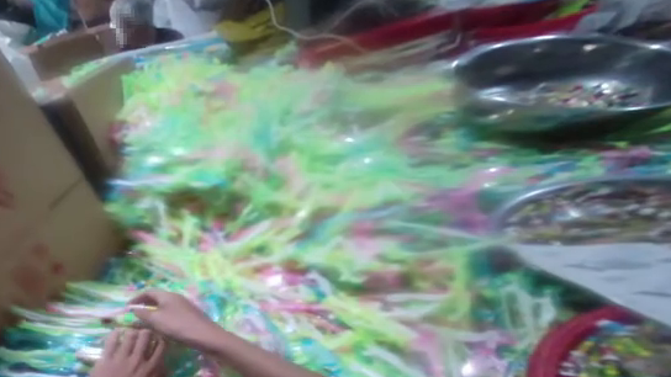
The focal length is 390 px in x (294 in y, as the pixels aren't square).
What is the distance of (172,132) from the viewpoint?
2.810 feet

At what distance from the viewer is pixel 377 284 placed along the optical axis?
617 mm

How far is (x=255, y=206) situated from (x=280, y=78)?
0.406m

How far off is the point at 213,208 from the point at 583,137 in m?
0.674

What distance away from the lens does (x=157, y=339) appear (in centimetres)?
37.8

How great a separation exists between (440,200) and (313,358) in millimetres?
399

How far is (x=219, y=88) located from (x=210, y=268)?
1.784ft

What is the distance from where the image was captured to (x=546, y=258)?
63.1cm

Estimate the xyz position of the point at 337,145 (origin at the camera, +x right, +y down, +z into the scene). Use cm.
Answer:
(-0.3, -10.9, 90.7)

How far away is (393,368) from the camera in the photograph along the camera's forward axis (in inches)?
19.29

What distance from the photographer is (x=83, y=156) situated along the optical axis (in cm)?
71.3

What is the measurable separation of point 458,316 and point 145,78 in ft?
3.103

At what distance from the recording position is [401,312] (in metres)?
0.585

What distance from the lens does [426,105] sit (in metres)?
1.171

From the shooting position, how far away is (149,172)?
79.1cm

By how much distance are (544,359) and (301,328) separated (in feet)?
0.821

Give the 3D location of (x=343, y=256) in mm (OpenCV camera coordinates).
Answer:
(19, 131, 646)

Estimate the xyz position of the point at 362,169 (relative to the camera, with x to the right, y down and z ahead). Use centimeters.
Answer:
(4.3, -4.2, 85.8)
